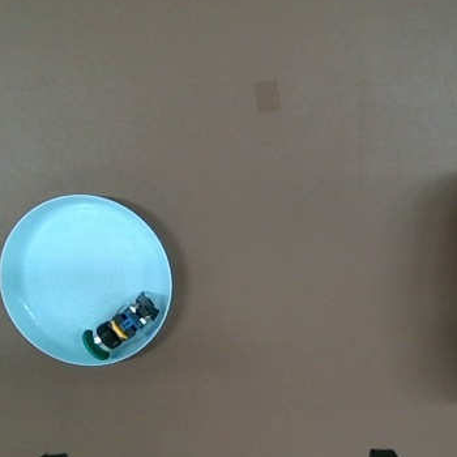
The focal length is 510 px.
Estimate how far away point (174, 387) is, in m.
0.575
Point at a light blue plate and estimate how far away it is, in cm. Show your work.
Position in the image: (81, 256)
Edges: (85, 195), (85, 364)
Span in the image = 364 − 195 = 169 px
Physical span ≈ 18.4 cm
Depth = focal length × physical span / span in the image = 510 × 18.4 / 169 = 55.5 cm
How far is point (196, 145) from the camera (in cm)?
52.6
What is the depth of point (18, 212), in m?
0.543
